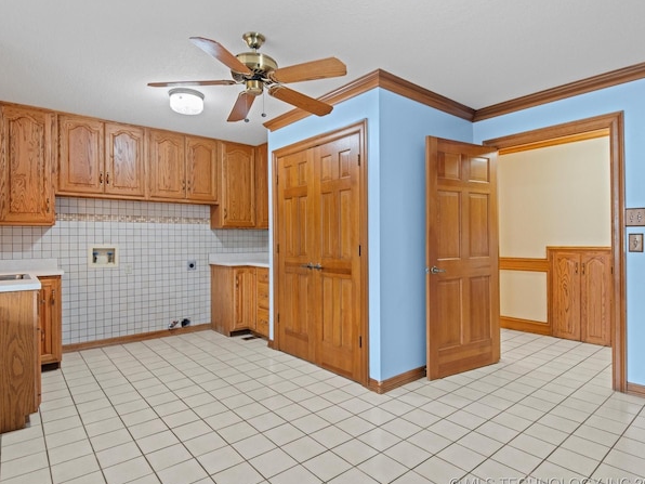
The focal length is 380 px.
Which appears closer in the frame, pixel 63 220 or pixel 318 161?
pixel 318 161

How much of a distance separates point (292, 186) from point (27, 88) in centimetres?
237

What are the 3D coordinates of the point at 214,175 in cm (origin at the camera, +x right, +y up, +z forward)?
(-136, 83, 485)

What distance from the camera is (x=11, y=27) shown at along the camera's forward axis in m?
2.28

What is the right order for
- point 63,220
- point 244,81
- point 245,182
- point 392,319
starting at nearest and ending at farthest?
point 244,81
point 392,319
point 63,220
point 245,182

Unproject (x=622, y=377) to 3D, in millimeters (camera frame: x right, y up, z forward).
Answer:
(2277, -1025, 2910)

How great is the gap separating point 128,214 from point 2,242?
3.85 feet

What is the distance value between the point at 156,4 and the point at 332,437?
262cm

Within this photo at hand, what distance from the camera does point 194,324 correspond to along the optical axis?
499cm

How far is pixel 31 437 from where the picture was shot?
2317mm

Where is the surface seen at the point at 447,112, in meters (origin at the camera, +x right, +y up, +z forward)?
(1.15, 1.20, 3.54)

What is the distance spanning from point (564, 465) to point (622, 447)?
0.45 metres

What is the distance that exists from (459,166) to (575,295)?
232cm

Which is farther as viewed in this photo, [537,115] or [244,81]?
[537,115]

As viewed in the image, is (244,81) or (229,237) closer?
(244,81)

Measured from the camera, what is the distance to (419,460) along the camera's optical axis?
2027 mm

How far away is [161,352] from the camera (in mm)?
4081

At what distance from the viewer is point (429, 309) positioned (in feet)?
10.3

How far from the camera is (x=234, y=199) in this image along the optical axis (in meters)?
5.00

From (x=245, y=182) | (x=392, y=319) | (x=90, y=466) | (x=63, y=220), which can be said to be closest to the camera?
(x=90, y=466)

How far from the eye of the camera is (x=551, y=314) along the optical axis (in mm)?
4522

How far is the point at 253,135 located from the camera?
4695 mm

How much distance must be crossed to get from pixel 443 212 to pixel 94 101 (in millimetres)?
3284
